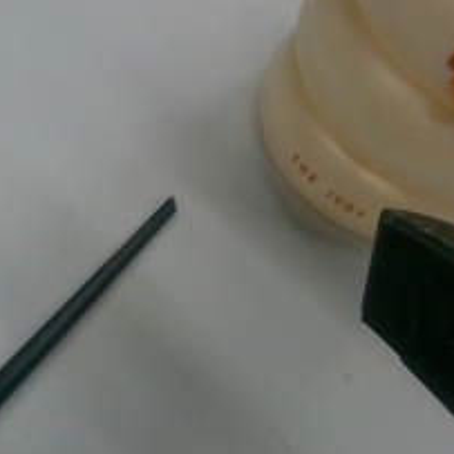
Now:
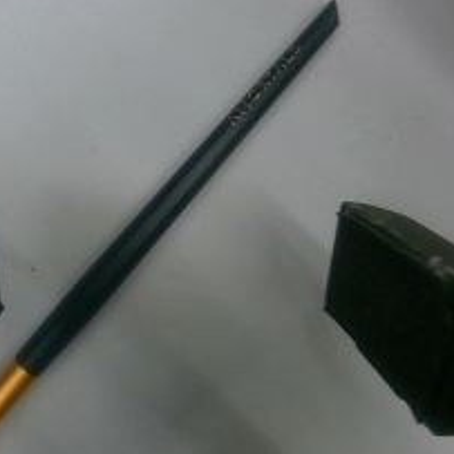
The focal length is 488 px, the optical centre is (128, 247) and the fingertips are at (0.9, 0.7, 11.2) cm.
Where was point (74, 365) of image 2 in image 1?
out of view
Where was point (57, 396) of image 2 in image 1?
out of view
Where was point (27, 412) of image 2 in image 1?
out of view
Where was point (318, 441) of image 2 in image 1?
out of view
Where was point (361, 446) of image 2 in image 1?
out of view
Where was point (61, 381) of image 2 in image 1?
out of view
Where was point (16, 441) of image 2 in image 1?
out of view
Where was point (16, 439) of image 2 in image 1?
out of view
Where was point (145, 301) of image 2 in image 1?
[49, 392]
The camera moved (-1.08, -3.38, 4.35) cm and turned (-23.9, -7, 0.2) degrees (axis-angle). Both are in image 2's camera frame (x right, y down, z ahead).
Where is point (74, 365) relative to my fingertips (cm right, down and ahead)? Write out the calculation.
In image 1: out of view, so can't triangulate
Depth ≈ 11.7 cm
Right of the camera = (x - centre x) * depth / focal length = (74 - 128) * 11.7 / 488 = -1.3 cm
Down from the camera = (y - centre y) * depth / focal length = (365 - 247) * 11.7 / 488 = 2.8 cm
Offset = (right, down, depth) - fingertips = (-1.3, 2.8, 11.7) - (0.9, 0.7, 11.2) = (-2.2, 2.1, 0.5) cm
Would closing now pinch that exact spot? no
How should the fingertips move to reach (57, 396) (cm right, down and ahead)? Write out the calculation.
In image 1: out of view, so can't triangulate
Depth ≈ 11.8 cm
Right of the camera = (x - centre x) * depth / focal length = (57 - 128) * 11.8 / 488 = -1.7 cm
Down from the camera = (y - centre y) * depth / focal length = (396 - 247) * 11.8 / 488 = 3.6 cm
Offset = (right, down, depth) - fingertips = (-1.7, 3.6, 11.8) - (0.9, 0.7, 11.2) = (-2.6, 2.9, 0.6) cm
Would closing now pinch that exact spot? no
